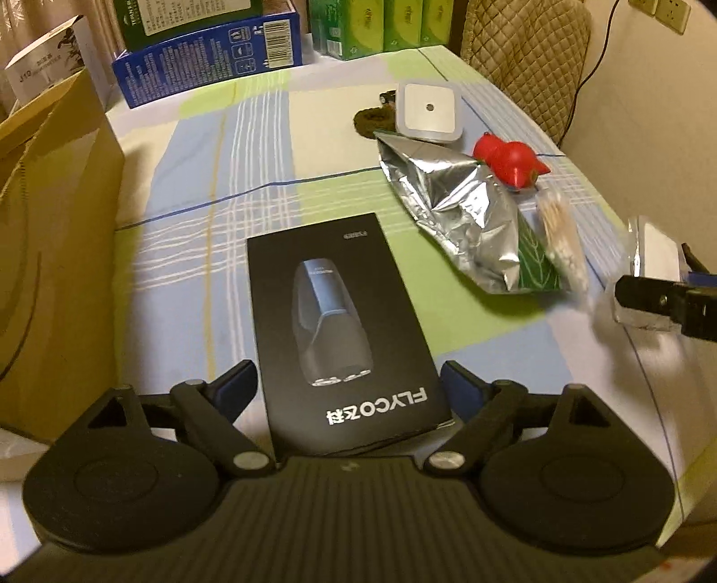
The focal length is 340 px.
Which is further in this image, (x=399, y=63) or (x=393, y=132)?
(x=399, y=63)

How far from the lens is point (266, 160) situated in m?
0.294

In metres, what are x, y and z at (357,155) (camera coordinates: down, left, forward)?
(-0.120, -0.007, 0.297)

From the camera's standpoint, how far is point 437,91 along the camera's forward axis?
0.916 ft

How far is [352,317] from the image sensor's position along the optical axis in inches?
5.51

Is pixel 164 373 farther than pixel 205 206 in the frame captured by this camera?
No

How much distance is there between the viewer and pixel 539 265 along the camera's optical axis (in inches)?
7.47

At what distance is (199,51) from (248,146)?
21.9 centimetres

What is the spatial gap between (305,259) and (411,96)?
0.719ft

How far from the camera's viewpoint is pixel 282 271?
0.161 meters

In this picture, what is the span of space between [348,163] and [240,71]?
27.5cm

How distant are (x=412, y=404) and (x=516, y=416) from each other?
5.8 centimetres

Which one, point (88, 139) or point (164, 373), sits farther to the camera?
point (88, 139)

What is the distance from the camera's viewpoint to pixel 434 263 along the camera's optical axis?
0.232m

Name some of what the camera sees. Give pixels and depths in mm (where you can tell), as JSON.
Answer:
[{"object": "white night light", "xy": [428, 110], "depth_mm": 283}, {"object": "crumpled foil pouch", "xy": [462, 206], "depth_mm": 220}, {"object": "red toy", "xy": [511, 157], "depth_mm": 247}, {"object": "brown paper bag", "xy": [54, 224]}, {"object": "counter", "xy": [314, 148], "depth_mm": 302}, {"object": "black box", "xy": [332, 323], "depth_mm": 138}]

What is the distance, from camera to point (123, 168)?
0.297 m

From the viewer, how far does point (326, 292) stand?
0.147m

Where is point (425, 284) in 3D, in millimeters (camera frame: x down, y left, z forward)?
(1, -51, 222)
